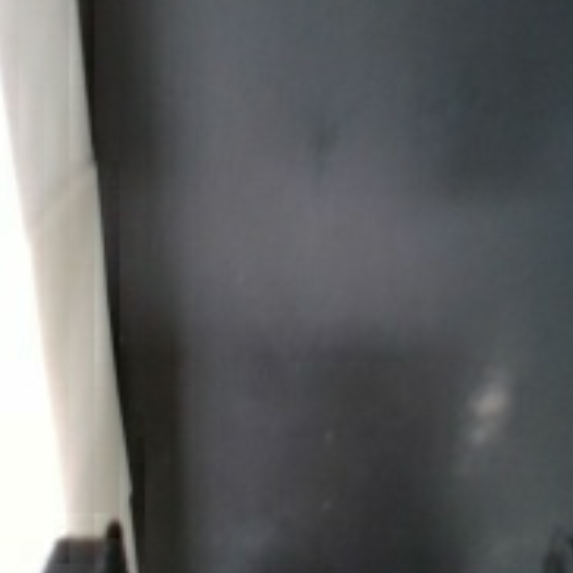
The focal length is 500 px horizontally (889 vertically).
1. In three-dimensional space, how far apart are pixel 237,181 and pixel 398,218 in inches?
In the real scene, pixel 237,181 and pixel 398,218 are separated by 1.5 inches, point to point.
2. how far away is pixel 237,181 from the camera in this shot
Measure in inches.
Seen from the camera, pixel 237,181 lies at a depth of 4.6 inches.
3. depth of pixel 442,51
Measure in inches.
The distance between the camera and pixel 442,51 comes out to 4.2 inches.
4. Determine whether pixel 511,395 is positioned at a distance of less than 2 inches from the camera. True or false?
false
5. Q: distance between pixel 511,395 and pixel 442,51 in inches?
The distance of pixel 511,395 from pixel 442,51 is about 2.1 inches.
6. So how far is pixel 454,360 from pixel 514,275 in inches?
The actual distance between pixel 454,360 and pixel 514,275 is close to 0.7 inches.
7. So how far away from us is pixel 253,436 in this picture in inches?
In camera coordinates, pixel 253,436 has a depth of 5.3 inches.
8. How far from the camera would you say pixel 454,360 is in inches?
Along the camera's viewing axis, pixel 454,360 is 4.9 inches out.
